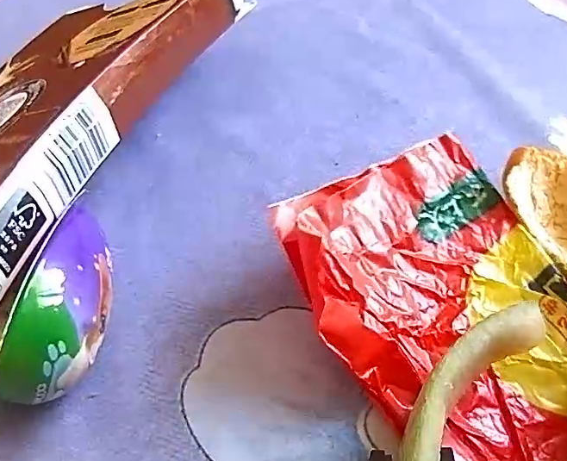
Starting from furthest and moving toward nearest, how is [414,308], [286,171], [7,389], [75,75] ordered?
1. [286,171]
2. [75,75]
3. [414,308]
4. [7,389]

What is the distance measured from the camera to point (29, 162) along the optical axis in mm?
134

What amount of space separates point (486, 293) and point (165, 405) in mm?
97

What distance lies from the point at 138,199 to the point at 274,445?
102mm

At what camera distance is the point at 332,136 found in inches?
8.17

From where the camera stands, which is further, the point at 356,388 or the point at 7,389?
the point at 356,388

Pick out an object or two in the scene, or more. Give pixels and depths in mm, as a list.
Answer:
- pale green rind strip (435,432): 99 mm
- brown carton (17,156): 136 mm

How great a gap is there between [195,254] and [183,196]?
27 mm

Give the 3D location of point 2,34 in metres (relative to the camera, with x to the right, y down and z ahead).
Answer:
(-0.178, -0.127, 0.279)

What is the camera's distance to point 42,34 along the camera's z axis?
23.1cm

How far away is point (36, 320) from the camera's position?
0.380 ft

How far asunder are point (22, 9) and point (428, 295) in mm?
317

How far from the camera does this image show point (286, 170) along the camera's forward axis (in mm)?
196

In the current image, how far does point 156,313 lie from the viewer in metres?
0.160

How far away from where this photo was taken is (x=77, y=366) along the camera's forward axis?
12.6cm

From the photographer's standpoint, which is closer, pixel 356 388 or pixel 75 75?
pixel 356 388

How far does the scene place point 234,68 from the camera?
0.779 ft

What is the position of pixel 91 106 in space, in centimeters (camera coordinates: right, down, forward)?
(-5.9, -3.9, 15.2)
